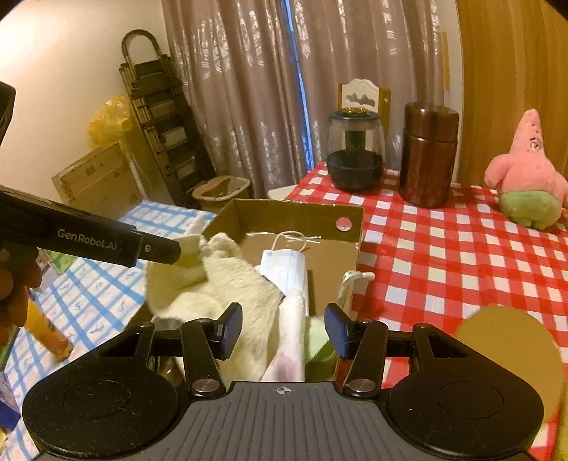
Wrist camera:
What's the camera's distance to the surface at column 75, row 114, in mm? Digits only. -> 1174
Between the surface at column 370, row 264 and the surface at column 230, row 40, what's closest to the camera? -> surface at column 370, row 264
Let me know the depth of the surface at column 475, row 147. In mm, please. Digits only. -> 457
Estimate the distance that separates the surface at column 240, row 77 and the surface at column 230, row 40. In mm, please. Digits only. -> 283
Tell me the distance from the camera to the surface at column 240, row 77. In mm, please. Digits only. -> 1488
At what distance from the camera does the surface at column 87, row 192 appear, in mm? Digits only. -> 1070
